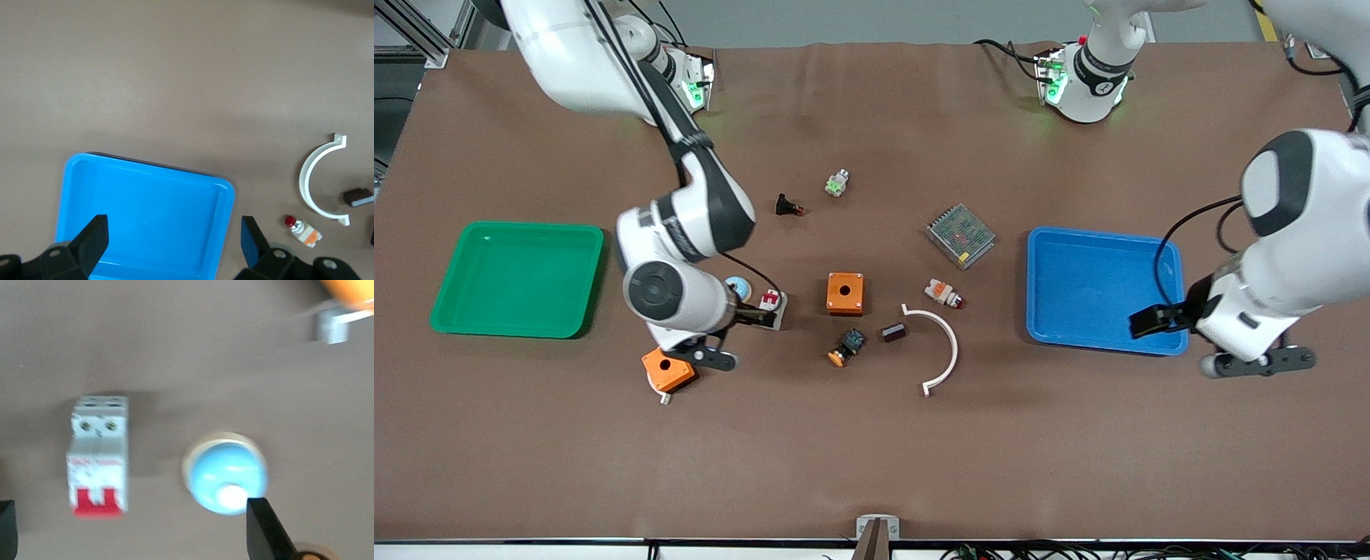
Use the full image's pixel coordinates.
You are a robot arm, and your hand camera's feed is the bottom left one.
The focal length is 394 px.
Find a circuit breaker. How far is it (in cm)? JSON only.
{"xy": [98, 455], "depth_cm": 25.2}
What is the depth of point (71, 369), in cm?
29.7
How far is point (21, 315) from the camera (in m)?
0.283
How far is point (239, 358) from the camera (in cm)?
29.6
